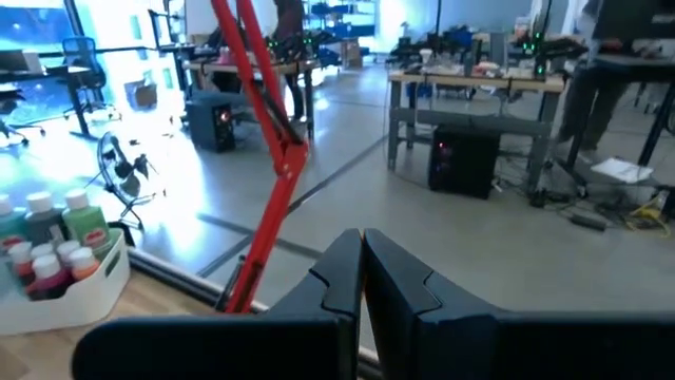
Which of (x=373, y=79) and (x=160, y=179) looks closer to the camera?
(x=160, y=179)

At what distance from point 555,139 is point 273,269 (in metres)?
2.426

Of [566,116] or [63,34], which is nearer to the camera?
[566,116]

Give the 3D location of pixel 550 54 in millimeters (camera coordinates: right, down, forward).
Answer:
(1558, -962, 2475)

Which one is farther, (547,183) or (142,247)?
(547,183)

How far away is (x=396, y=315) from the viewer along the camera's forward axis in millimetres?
70

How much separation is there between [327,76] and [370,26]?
1.283 meters

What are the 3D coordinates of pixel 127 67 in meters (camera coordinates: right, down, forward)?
(-2.702, -1.548, 4.408)

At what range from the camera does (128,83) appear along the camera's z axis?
14.645 ft

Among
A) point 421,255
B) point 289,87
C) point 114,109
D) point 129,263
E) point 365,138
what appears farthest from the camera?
point 114,109

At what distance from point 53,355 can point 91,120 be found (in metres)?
4.887

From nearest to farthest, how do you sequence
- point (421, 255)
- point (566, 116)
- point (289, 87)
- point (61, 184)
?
point (421, 255) < point (566, 116) < point (61, 184) < point (289, 87)

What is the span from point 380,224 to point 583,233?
1270 mm

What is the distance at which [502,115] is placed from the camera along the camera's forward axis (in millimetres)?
2485

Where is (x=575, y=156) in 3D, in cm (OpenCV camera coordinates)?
(189.7, -23.7, 269.7)

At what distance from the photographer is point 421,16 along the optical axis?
4759 mm

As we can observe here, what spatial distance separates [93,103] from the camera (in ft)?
13.894

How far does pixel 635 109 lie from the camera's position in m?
4.395

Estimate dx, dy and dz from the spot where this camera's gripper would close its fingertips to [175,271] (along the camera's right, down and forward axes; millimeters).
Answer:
(-280, 125, 467)

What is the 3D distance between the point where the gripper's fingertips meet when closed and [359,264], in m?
0.030

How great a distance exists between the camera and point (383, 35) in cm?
510.4

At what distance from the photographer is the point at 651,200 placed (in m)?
2.366

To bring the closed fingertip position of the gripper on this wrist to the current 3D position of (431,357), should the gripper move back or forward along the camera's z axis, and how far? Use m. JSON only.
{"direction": "back", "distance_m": 0.056}

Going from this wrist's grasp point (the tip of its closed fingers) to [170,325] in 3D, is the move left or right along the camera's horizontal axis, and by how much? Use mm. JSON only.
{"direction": "left", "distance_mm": 27}

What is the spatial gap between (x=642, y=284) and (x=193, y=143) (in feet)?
12.641

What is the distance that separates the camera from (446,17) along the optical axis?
455.6 cm

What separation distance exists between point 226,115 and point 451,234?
2.488 metres
